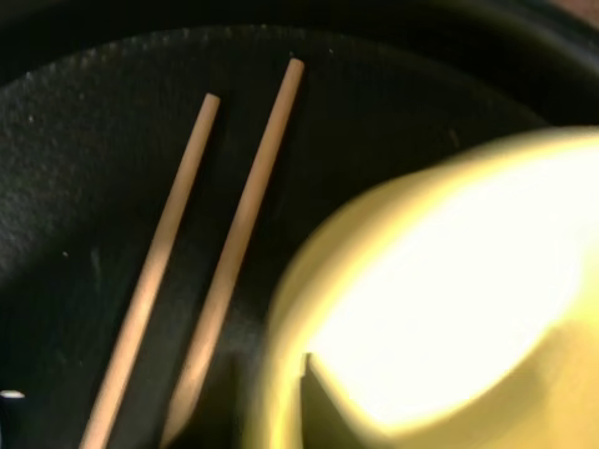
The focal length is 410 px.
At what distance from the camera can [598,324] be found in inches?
4.73

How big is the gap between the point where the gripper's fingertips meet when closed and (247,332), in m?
0.04

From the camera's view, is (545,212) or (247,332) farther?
(247,332)

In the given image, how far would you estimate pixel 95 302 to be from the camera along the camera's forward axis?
133mm

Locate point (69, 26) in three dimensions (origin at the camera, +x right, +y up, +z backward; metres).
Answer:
(-0.065, 0.056, -0.108)

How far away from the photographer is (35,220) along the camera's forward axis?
5.01 inches

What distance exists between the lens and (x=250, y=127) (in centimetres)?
12.3

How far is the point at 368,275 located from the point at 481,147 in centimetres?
5.3

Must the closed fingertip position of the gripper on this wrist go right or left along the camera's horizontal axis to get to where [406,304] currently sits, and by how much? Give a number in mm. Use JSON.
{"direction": "right", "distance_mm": 38}

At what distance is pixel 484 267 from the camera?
11.5 cm

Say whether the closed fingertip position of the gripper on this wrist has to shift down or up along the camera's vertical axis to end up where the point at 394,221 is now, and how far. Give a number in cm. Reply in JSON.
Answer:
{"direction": "up", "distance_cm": 3.5}

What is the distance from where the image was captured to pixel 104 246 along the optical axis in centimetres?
12.9

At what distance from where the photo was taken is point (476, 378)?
0.13 m

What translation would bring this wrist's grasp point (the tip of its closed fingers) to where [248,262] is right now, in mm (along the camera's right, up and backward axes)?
(-8, 22, -36)

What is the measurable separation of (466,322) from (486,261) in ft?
0.07

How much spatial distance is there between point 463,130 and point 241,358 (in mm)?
101

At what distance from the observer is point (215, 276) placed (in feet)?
0.42

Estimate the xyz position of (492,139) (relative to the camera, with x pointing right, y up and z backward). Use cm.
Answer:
(5.7, 2.6, -12.5)

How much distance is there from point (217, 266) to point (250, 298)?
15mm

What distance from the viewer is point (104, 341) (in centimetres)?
13.6

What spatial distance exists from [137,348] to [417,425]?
9.4cm

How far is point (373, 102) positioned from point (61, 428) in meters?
0.16

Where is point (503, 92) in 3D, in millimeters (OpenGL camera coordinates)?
(58, 38, -121)

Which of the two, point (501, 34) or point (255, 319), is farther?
point (255, 319)

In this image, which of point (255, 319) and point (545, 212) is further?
point (255, 319)
